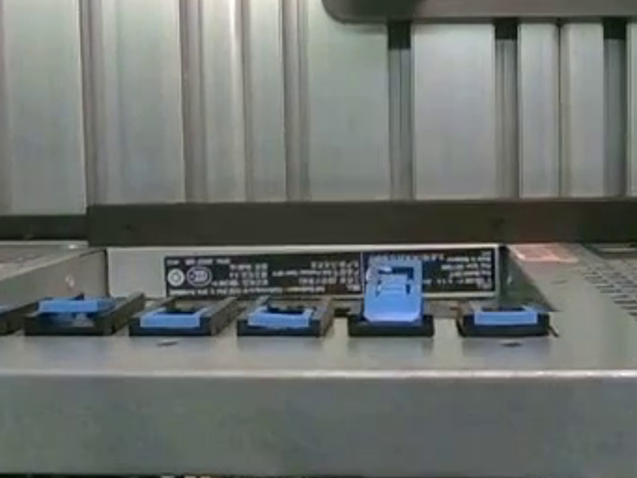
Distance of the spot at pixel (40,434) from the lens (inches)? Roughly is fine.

~5 inches.

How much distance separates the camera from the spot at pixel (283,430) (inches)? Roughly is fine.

~4 inches.

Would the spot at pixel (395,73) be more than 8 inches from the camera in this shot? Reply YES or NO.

YES.

